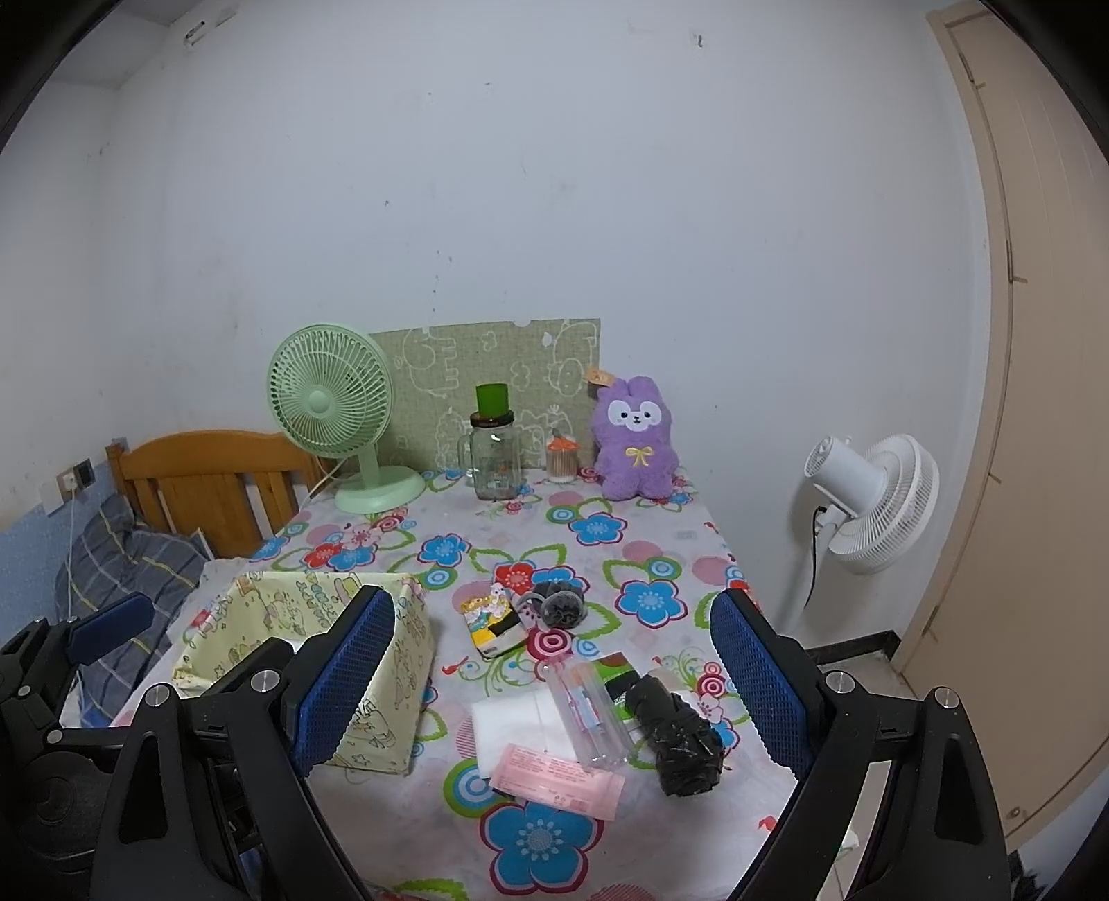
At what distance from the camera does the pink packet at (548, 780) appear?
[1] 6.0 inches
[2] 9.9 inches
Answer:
2
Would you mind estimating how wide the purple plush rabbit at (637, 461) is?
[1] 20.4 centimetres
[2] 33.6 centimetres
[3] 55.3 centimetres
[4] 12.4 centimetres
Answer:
4
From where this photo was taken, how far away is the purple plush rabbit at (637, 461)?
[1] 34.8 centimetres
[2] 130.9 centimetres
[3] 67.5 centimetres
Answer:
3
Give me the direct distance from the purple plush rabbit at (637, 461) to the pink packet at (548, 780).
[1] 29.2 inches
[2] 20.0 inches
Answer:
2
